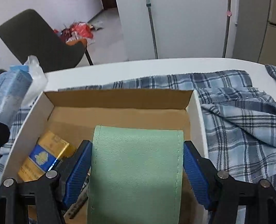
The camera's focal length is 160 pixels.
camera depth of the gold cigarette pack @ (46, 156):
18 centimeters
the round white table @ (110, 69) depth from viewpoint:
33 centimeters
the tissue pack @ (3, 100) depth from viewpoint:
10 centimeters
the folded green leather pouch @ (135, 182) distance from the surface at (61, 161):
12 centimeters
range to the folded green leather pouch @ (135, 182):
10 centimeters
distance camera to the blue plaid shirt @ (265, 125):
16 centimeters
